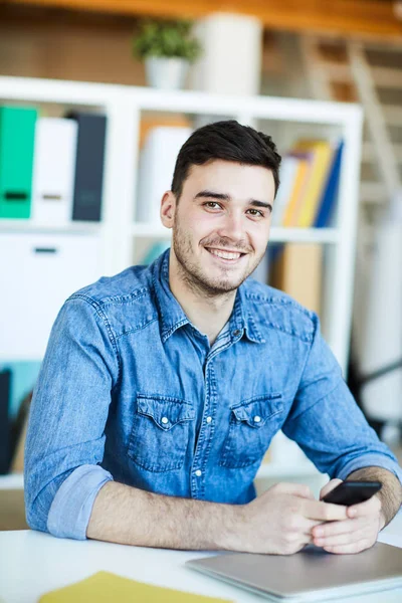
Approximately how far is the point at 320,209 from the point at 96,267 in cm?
88

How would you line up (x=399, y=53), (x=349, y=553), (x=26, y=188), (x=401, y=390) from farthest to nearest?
1. (x=399, y=53)
2. (x=401, y=390)
3. (x=26, y=188)
4. (x=349, y=553)

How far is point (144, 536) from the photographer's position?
1.20 metres

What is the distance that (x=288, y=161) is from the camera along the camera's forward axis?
3.19 metres

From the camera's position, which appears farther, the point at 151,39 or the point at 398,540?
the point at 151,39

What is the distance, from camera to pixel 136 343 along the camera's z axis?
4.99ft

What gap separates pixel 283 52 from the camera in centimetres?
639

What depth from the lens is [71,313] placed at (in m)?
1.47

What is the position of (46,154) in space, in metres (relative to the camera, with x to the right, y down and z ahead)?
(-0.51, -0.49, 2.87)

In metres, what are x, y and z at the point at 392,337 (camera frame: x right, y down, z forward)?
(0.95, 0.18, 4.34)

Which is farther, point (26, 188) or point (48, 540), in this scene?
point (26, 188)

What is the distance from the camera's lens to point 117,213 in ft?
9.72

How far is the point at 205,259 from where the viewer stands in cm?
157

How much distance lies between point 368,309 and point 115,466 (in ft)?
9.99

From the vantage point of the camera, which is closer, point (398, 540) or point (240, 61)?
point (398, 540)

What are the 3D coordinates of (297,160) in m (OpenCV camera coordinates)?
(0.36, -0.52, 3.20)

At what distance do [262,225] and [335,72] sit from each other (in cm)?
490

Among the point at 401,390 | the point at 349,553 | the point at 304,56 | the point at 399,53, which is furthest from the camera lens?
the point at 399,53

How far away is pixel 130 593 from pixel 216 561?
0.17 meters

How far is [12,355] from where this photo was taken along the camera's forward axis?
2.89 meters

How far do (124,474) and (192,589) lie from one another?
0.59 meters

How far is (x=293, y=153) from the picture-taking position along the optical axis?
3.28 m

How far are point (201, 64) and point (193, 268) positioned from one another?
330 centimetres
